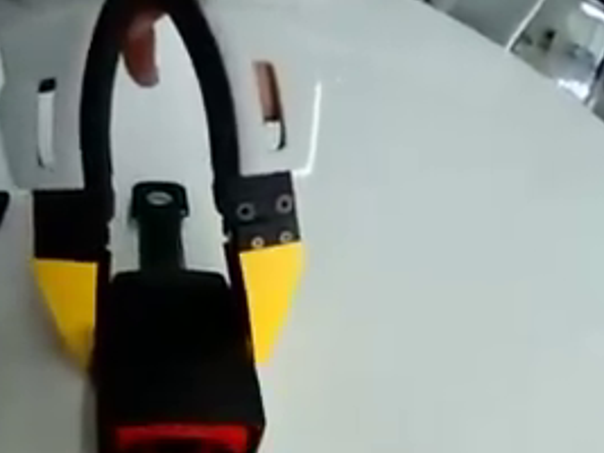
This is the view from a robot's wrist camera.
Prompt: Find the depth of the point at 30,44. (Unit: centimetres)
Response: 11.2 centimetres.

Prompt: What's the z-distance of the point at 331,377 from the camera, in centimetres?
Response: 18.3 centimetres.

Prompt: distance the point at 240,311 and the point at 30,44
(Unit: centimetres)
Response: 10.7 centimetres.

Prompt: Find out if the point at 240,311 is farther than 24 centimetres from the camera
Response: No.

